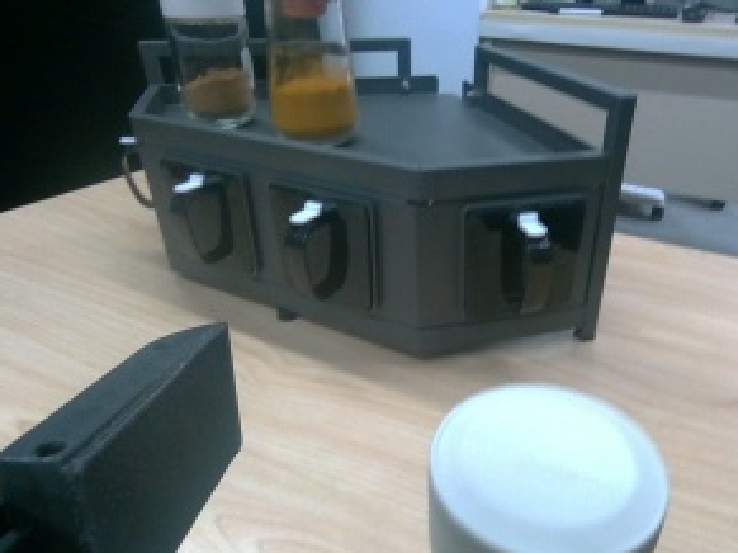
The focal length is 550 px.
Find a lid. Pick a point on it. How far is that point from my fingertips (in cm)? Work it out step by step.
Where the fingertips would meet: pixel (491, 337), depth ≈ 11.2 cm
Lid: pixel (549, 468), depth ≈ 13.4 cm
Forward = object depth − fingertip depth = 13.4 − 11.2 = 2.2 cm
Right of the fingertips ≈ 1.6 cm
Down from the fingertips ≈ 3.3 cm
Total distance = √(forward² + right² + down²) = √(2.2² + 1.6² + 3.3²) = 4.3 cm
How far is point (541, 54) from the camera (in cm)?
154.6
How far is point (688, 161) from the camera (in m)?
1.494
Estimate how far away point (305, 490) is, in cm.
29.6
